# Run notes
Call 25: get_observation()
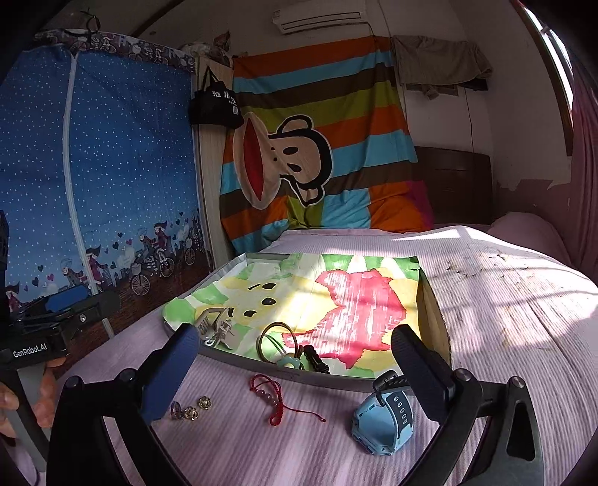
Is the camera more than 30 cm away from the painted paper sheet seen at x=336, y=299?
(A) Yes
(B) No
A
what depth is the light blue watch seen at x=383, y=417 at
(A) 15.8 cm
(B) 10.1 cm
A
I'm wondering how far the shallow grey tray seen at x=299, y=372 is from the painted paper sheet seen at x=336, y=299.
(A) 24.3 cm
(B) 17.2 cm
B
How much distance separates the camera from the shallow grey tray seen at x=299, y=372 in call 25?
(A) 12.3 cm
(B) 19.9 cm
B
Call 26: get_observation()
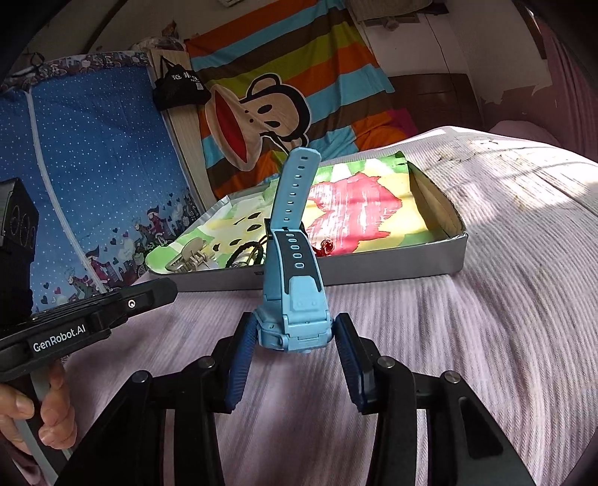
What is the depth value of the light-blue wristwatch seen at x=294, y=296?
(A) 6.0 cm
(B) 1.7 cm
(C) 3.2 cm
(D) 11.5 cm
D
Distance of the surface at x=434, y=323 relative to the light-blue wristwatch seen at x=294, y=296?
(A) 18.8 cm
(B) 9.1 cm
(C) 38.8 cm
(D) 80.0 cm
B
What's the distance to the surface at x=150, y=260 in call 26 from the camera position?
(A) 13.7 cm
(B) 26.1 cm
B
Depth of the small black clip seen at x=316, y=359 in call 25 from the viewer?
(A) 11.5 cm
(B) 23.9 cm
B
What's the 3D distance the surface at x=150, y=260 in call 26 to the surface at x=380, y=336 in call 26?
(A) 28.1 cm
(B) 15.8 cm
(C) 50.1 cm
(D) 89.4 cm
A
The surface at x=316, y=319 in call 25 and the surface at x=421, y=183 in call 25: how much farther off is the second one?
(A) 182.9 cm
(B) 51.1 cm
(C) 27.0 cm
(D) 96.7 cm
D
